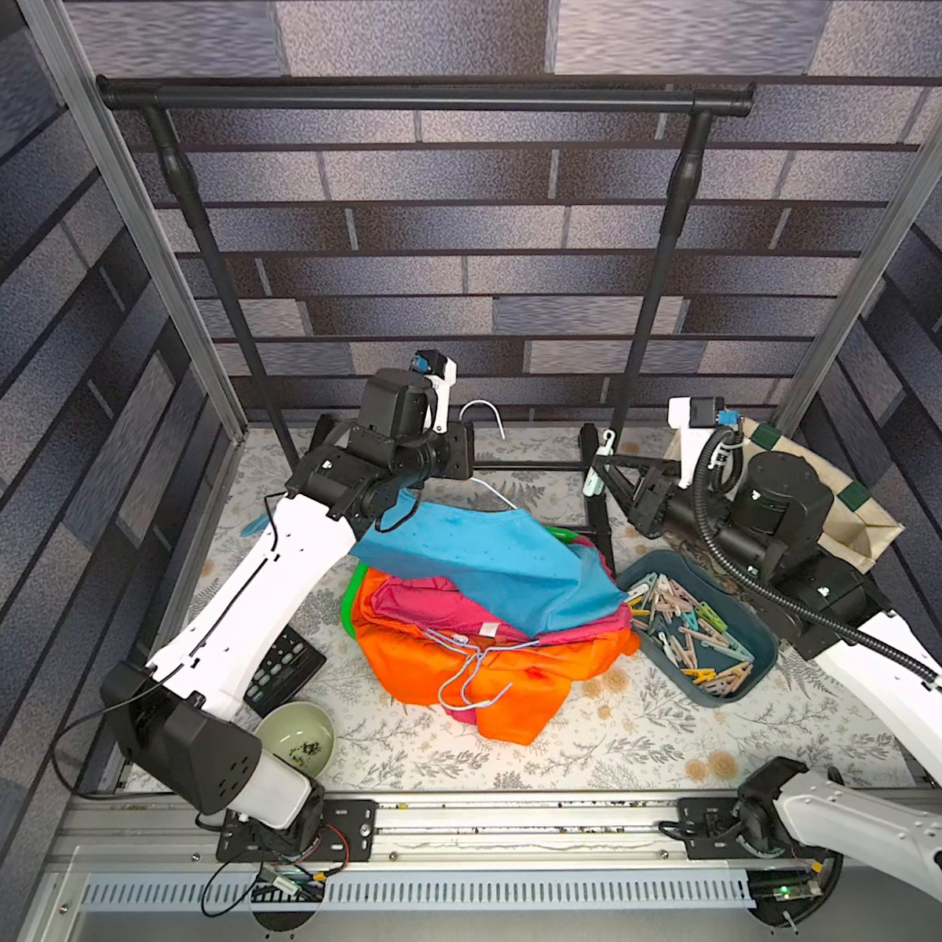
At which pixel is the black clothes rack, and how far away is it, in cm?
(697, 107), 57.0 cm
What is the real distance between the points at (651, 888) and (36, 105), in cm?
125.0
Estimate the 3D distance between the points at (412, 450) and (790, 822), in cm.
58.2
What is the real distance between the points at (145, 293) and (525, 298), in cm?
64.8
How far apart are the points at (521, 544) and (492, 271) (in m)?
0.521
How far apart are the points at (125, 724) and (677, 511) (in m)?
0.507
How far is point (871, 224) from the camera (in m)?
0.936
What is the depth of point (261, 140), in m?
0.834
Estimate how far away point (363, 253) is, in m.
0.977
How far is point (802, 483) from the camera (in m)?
0.478
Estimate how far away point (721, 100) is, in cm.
56.5
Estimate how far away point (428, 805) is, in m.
0.787
